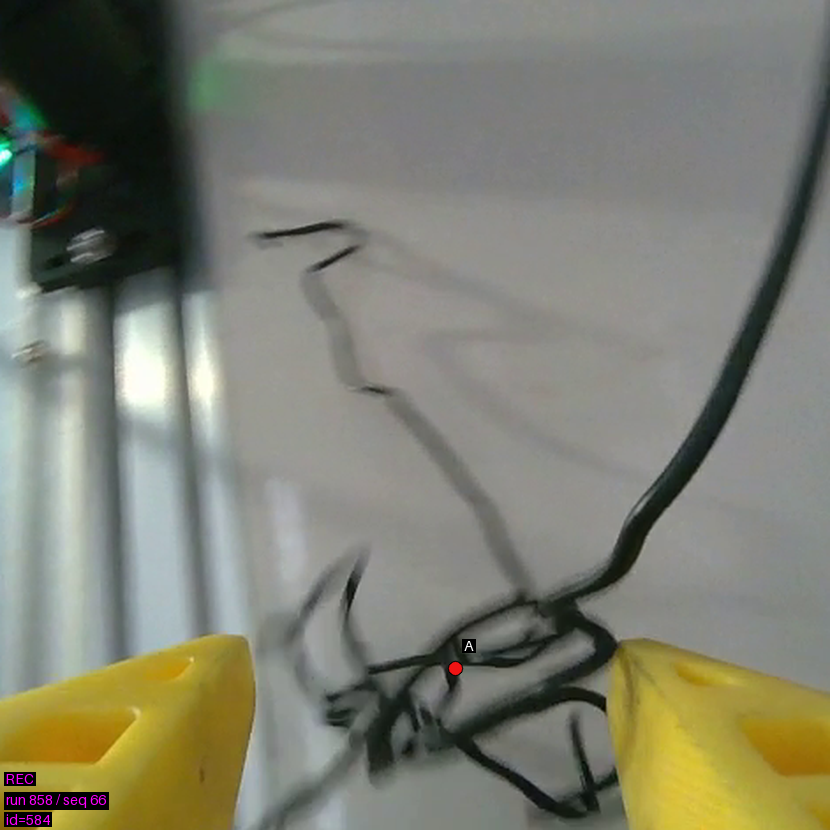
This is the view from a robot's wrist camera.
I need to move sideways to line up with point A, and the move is 0.8 cm right.
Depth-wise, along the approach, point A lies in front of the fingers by 7.9 cm.
